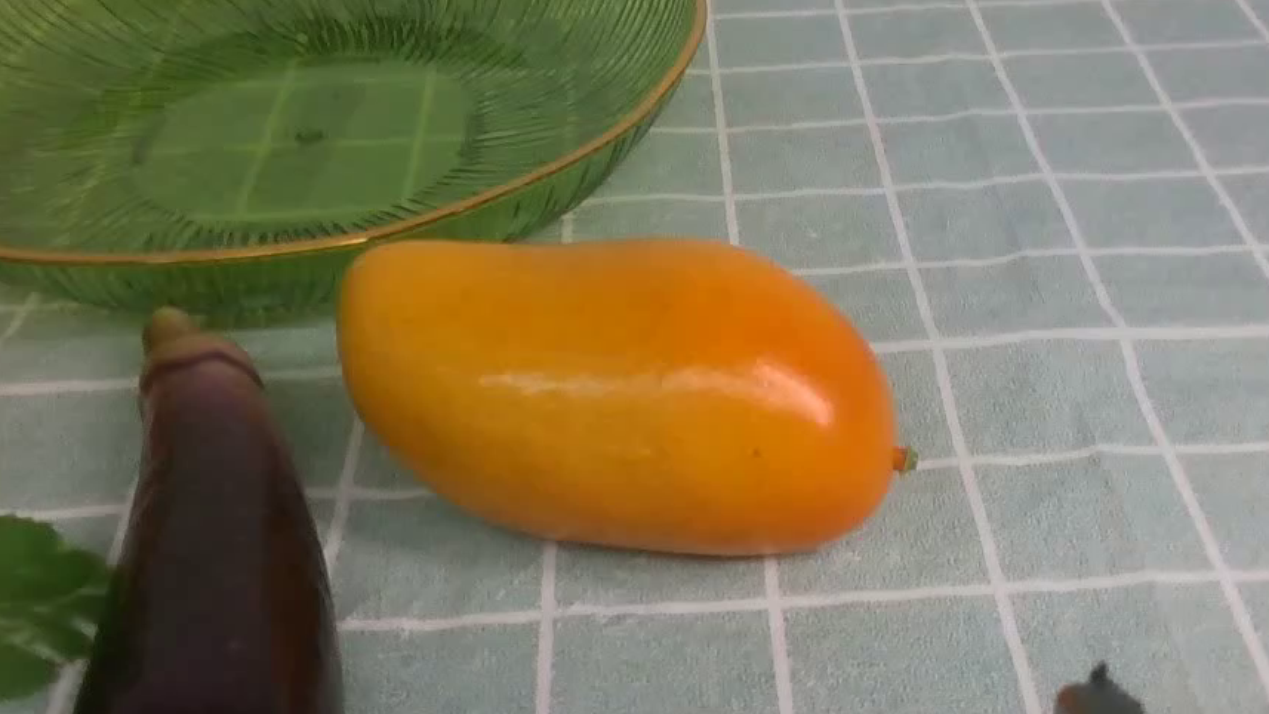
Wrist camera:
The true width of the mango at <621, 391> is 6.4 cm.
End to end, the mango at <621, 391> spans about 10.9 cm.
